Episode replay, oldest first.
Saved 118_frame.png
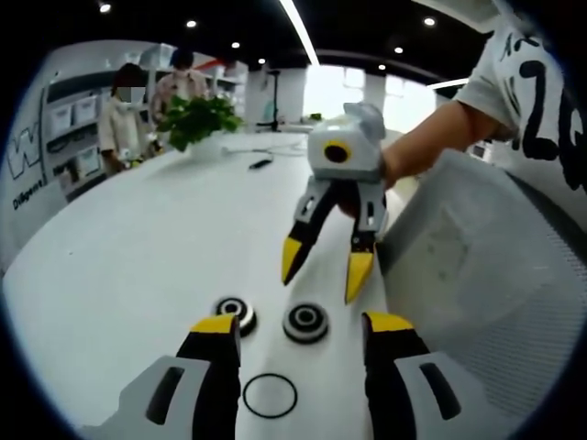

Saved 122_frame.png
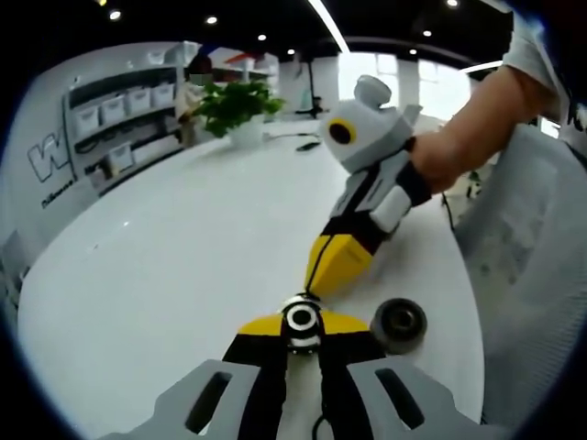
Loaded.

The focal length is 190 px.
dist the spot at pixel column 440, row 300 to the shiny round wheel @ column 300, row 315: 127mm
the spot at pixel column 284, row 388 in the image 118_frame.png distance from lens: 119mm
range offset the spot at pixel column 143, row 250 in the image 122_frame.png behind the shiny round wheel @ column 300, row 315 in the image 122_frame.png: 95mm
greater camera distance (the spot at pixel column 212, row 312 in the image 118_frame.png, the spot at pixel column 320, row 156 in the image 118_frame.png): the spot at pixel column 320, row 156 in the image 118_frame.png
